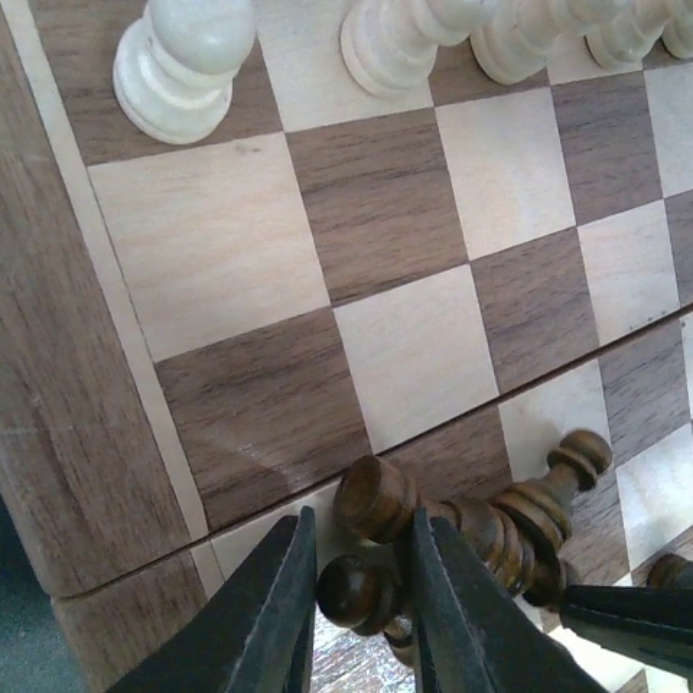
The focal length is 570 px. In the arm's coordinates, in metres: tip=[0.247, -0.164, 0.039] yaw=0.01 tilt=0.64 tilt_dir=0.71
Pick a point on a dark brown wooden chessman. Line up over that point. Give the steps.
Dark brown wooden chessman: at (350, 589)
Going straight down, the gripper lands at: (365, 545)
Error right in the picture ≈ -0.005 m
Error up in the picture ≈ -0.005 m
Picture right, in the arm's axes = (cos(yaw), sin(yaw)) = (cos(0.01), sin(0.01)) = (1.000, 0.010)
Picture up, in the arm's axes = (-sin(yaw), cos(yaw)) = (-0.010, 1.000)
Move = error right × picture right + error up × picture up = -0.005 × (1.000, 0.010) + (-0.005) × (-0.010, 1.000) = (-0.005, -0.005) m
New position = tip + move = (0.247, -0.164) + (-0.005, -0.005) = (0.242, -0.169) m
Distance to move = √((-0.005)² + (-0.005)²) = 0.007 m
Lined up before the move (within 0.02 m)? 0.007 < 0.02, so yes
